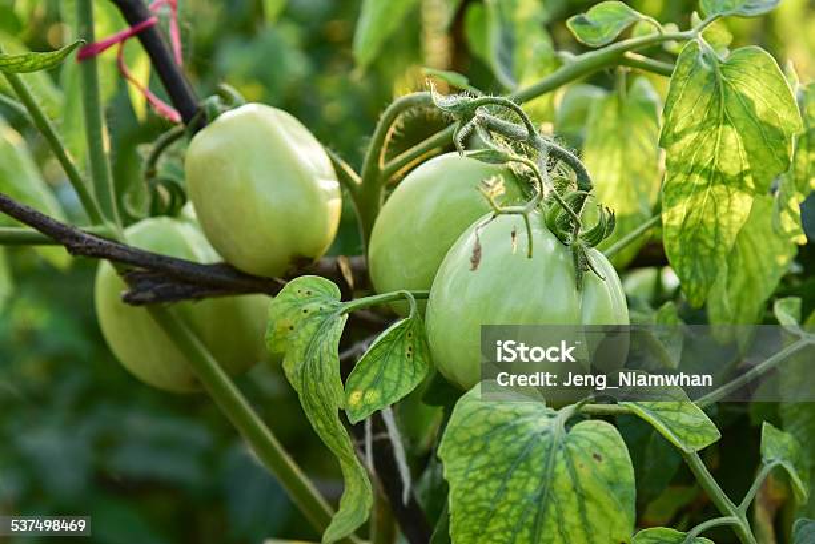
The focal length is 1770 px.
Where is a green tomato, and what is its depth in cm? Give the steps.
Pixel: (512, 293)
Edges: (426, 317), (610, 264)
Span in the image = √((610 - 426)² + (317 - 264)²) = 191 px
Actual span ≈ 5.3 cm
Distance from the camera = focal length · actual span / span in the image = 1770 · 5.3 / 191 = 49.1 cm
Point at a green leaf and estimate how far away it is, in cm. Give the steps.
Pixel: (719, 153)
Edges: (690, 302), (743, 49)
Span in the image = √((743 - 690)² + (302 - 49)²) = 258 px
Actual span ≈ 7.8 cm
Distance from the camera = focal length · actual span / span in the image = 1770 · 7.8 / 258 = 53.5 cm
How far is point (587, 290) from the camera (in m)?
0.495
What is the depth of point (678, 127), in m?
0.528
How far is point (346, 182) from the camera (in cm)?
61.8
